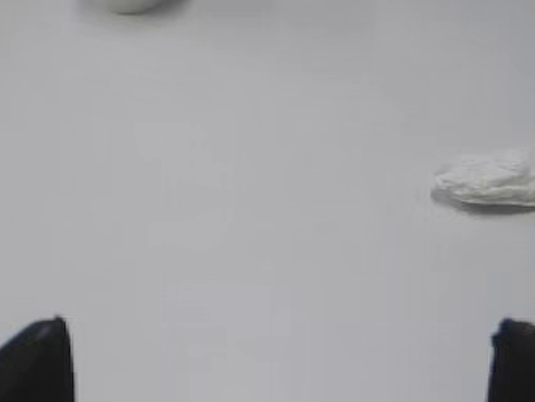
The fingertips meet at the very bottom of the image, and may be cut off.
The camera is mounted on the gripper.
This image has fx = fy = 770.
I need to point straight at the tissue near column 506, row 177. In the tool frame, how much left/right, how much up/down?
0.134 metres right; 0.083 metres down.
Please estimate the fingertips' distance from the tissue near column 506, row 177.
0.350 metres.
